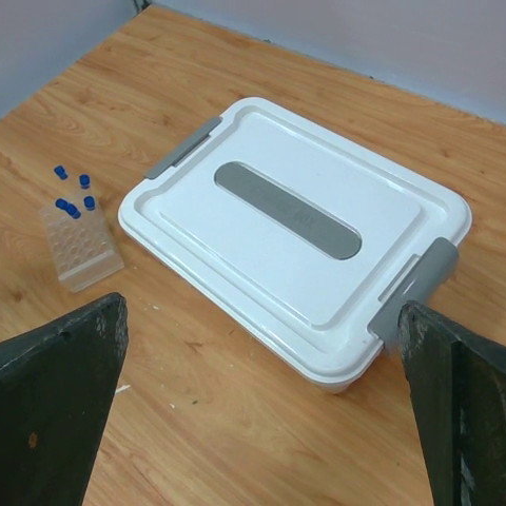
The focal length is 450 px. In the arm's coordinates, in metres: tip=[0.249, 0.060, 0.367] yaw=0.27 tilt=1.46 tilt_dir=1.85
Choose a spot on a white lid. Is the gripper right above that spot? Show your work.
White lid: at (286, 218)
Going straight down, the gripper lands at: (312, 465)
Gap right in the image ≈ -0.009 m
Gap up in the image ≈ 0.185 m
Image right, in the arm's axes = (cos(yaw), sin(yaw)) = (cos(0.27), sin(0.27)) = (0.964, 0.267)
Image up, in the arm's axes = (-sin(yaw), cos(yaw)) = (-0.267, 0.964)
Move = gap right · image right + gap up · image up = -0.009 · (0.964, 0.267) + 0.185 · (-0.267, 0.964) = (-0.058, 0.176) m
Goal = tip + move = (0.249, 0.060) + (-0.058, 0.176) = (0.191, 0.236) m
Distance to move = √((-0.058)² + 0.176²) = 0.185 m
Lined up (within 0.02 m)? 0.185 ≥ 0.02, so no
